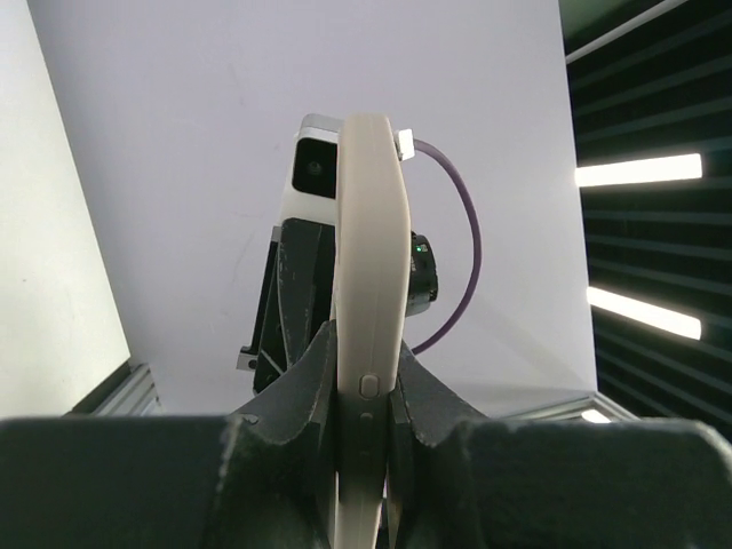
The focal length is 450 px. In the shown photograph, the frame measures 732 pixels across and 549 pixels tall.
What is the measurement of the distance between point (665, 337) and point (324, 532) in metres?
2.935

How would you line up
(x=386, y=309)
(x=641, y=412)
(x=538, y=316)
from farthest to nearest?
(x=641, y=412) > (x=538, y=316) > (x=386, y=309)

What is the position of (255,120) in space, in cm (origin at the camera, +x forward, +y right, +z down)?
(81.6, -20.6, -29.4)

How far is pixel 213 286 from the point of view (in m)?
0.862

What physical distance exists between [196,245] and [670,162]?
221.2cm

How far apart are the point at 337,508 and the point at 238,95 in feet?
2.711

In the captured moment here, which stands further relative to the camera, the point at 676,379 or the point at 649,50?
the point at 676,379

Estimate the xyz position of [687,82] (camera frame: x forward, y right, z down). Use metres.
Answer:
(2.010, 1.446, -0.900)

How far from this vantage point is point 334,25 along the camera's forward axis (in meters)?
0.802

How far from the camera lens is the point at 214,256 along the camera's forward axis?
2.794 ft

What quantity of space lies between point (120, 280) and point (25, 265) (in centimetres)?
26.6

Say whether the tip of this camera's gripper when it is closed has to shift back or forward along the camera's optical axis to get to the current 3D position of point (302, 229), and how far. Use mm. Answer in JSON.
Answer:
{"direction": "forward", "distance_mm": 100}

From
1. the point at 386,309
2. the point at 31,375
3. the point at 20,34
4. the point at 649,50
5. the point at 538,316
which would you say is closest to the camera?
the point at 386,309

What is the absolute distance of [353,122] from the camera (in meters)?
0.118

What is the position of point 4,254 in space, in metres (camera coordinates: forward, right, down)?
(0.532, -0.437, -0.033)

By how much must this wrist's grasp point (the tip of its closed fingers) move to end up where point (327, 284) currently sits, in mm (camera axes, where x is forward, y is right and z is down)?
(91, -20, -16)

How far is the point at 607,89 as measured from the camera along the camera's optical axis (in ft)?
8.177

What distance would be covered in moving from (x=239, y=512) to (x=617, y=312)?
308.4 centimetres

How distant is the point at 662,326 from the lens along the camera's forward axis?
2.396 metres

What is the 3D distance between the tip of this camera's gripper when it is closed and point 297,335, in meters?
0.073

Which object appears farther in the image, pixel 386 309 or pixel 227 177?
pixel 227 177

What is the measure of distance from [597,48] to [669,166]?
2.747 feet

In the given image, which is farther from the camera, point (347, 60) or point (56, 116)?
point (347, 60)

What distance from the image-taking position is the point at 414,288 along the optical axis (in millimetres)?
354

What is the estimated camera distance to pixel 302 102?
81.9 centimetres

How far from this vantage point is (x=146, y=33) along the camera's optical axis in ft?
2.512

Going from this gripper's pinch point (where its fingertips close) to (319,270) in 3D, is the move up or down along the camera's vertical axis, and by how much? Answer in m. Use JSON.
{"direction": "up", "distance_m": 0.023}
